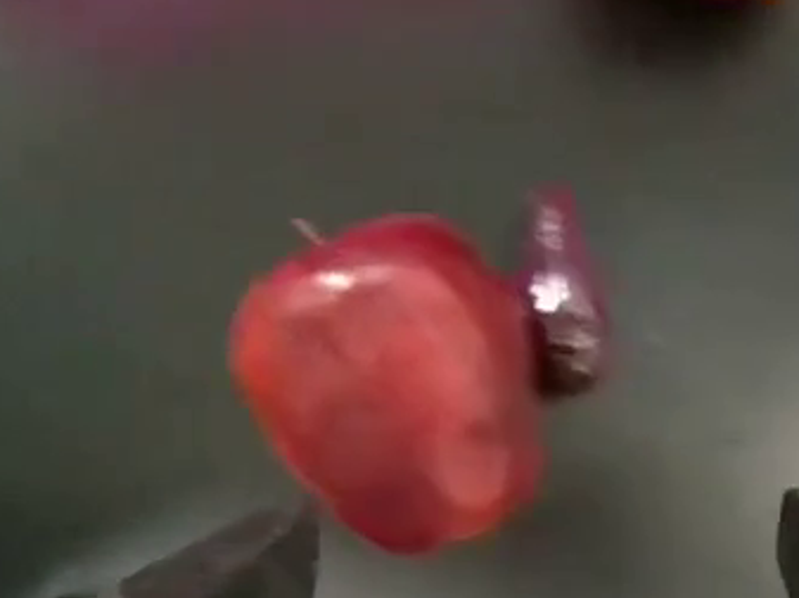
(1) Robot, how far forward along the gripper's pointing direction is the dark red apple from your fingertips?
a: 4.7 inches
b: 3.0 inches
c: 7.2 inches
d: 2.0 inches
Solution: d: 2.0 inches
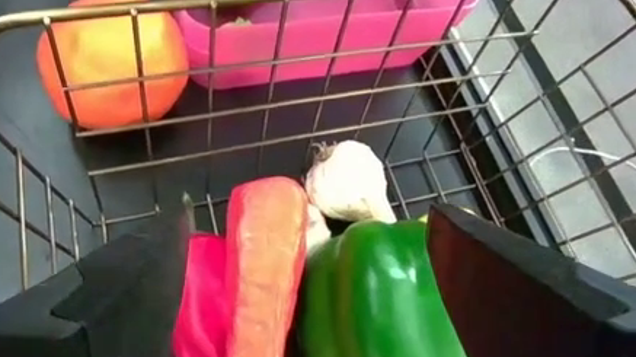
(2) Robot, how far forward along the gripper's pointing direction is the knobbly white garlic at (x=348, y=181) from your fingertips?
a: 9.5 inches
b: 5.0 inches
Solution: b: 5.0 inches
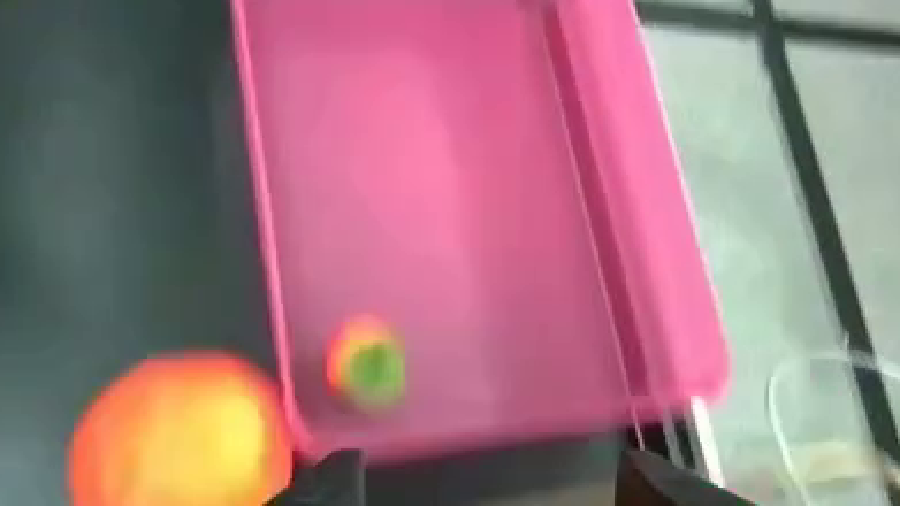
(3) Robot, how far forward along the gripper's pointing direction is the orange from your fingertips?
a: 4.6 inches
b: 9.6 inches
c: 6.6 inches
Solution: a: 4.6 inches
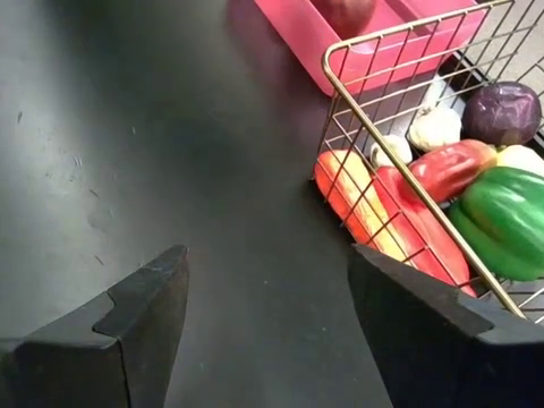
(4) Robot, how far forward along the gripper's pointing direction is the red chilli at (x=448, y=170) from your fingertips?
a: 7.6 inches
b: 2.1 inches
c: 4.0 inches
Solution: a: 7.6 inches
